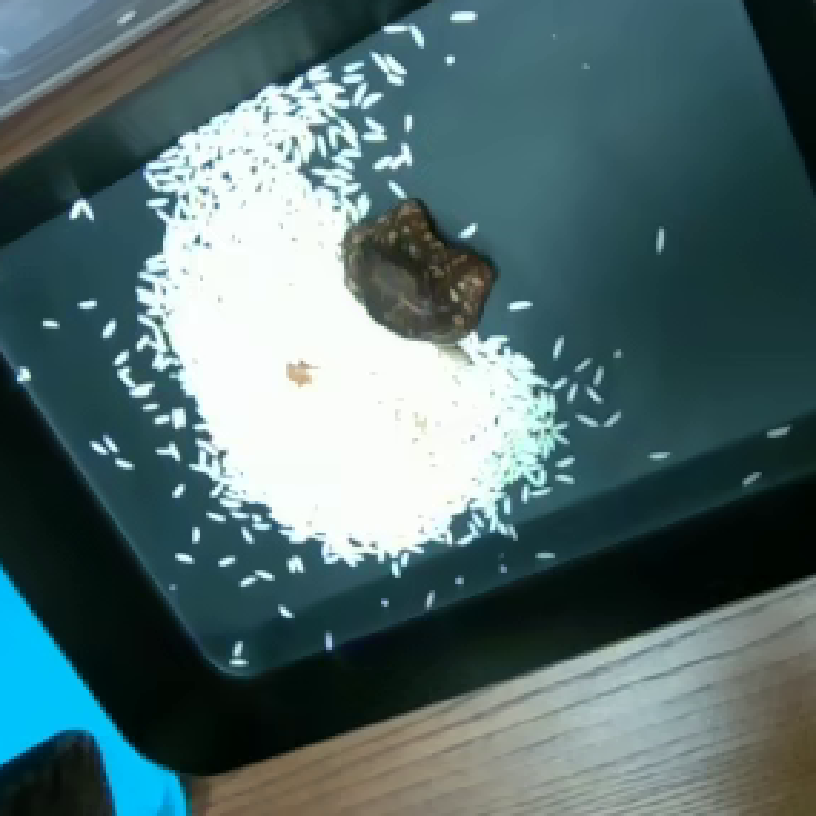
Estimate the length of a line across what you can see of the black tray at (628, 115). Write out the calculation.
True span ≈ 19.3 cm
Opposite edges: (276, 10), (508, 678)
Span in pixels = √((508 − 276)² + (678 − 10)²) = 707 px
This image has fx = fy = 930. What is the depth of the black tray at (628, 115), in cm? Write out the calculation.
Depth = focal length × true span ÷ span in pixels = 930 × 19.3 ÷ 707 = 25.4 cm
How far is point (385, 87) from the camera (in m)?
0.253
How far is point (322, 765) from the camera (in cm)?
34.9
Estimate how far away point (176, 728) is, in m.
0.313
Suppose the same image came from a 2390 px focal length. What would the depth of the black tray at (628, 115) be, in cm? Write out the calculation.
Depth = focal length × true span ÷ span in pixels = 2390 × 19.3 ÷ 707 = 65.2 cm
